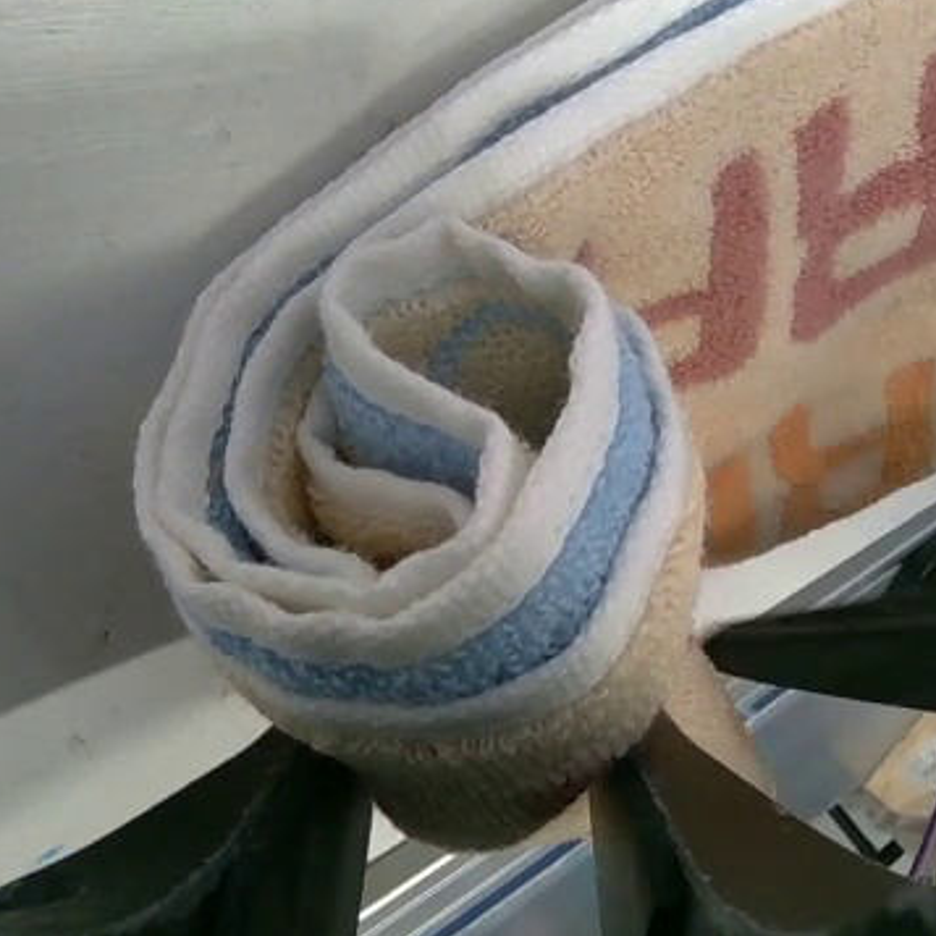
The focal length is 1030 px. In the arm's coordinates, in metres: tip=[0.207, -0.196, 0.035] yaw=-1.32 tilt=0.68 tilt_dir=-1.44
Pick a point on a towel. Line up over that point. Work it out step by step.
Towel: pixel (719, 263)
Where the gripper would land: (371, 534)
Error right in the image ≈ 0.052 m
Error up in the image ≈ 0.039 m
Image right, in the arm's axes = (cos(yaw), sin(yaw)) = (cos(-1.32), sin(-1.32)) = (0.248, -0.969)
Image up, in the arm's axes = (-sin(yaw), cos(yaw)) = (0.969, 0.248)
Move = error right × image right + error up × image up = 0.052 × (0.248, -0.969) + 0.039 × (0.969, 0.248) = (0.051, -0.041) m
New position = tip + move = (0.207, -0.196) + (0.051, -0.041) = (0.258, -0.237) m
Distance to move = √(0.051² + (-0.041)²) = 0.065 m
Lined up before moving (within 0.02 m)? 0.065 ≥ 0.02, so no
